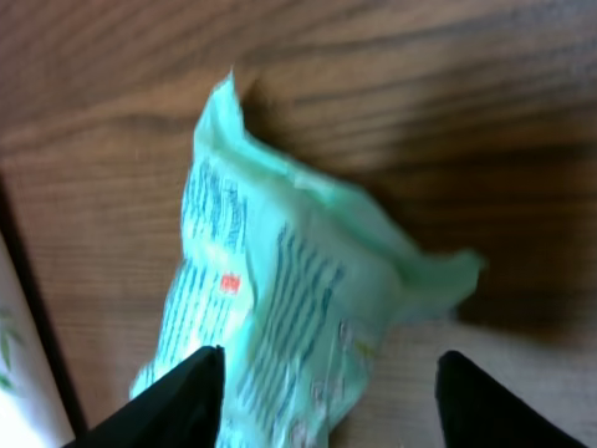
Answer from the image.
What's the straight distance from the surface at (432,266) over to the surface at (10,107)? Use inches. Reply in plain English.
Taking depth into account, the surface at (432,266) and the surface at (10,107) are 7.0in apart.
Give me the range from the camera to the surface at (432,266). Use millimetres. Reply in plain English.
The estimated depth of the surface at (432,266) from the camera is 103mm.
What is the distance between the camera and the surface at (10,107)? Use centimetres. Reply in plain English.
The surface at (10,107) is at a depth of 17.4cm.
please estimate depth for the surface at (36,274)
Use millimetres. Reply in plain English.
The surface at (36,274) lies at roughly 195mm from the camera.
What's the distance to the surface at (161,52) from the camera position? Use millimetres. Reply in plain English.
From the lens, the surface at (161,52) is about 132mm away.
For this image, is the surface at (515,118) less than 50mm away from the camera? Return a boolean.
False
